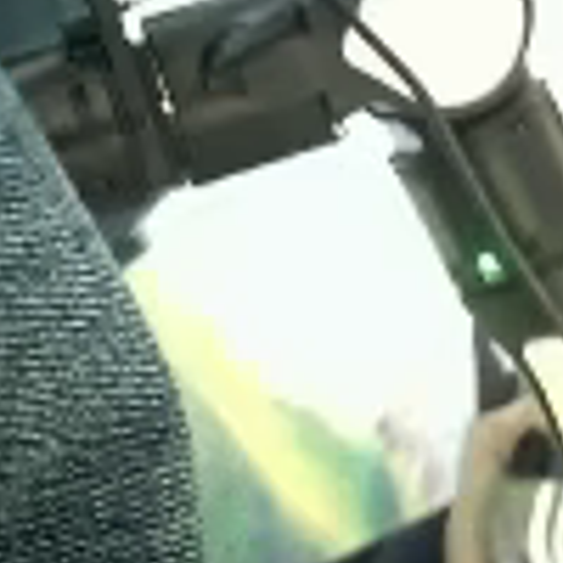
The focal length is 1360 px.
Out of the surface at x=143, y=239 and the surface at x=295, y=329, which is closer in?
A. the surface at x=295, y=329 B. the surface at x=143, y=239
B
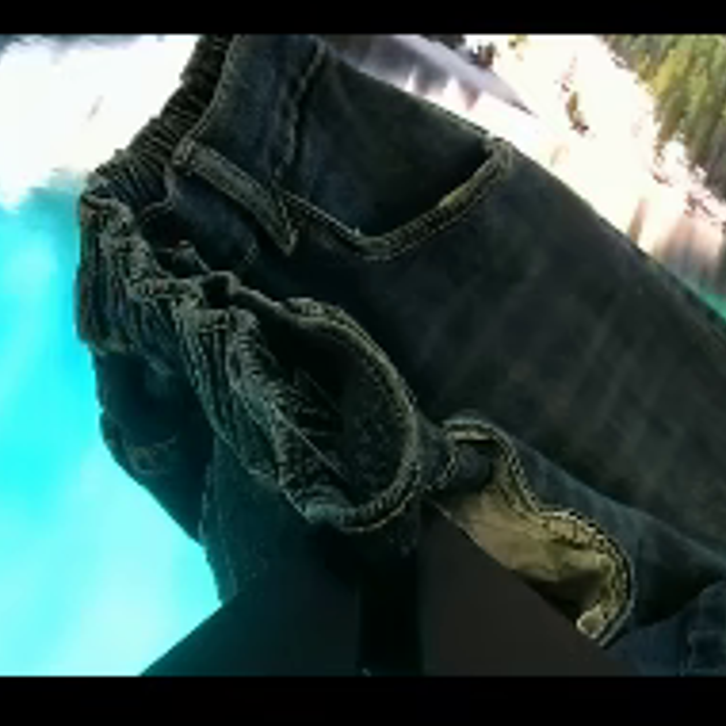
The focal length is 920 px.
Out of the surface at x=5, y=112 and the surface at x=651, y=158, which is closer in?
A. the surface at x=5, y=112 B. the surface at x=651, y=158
A
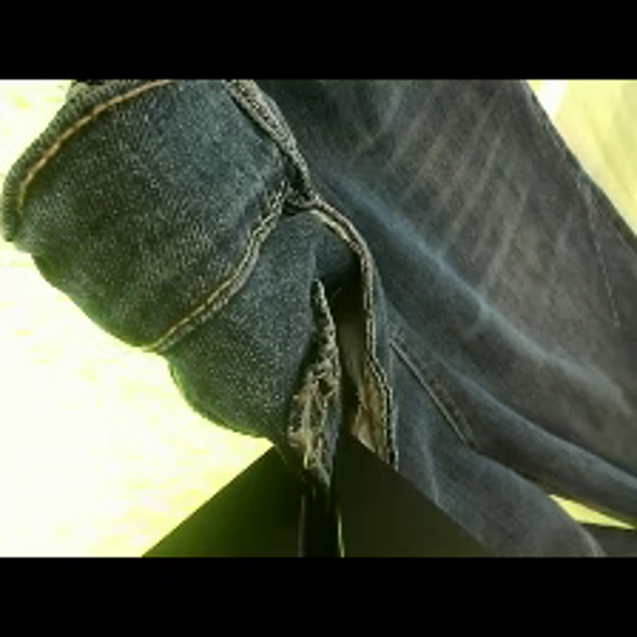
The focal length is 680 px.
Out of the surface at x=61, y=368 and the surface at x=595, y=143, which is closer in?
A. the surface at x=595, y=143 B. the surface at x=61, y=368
B
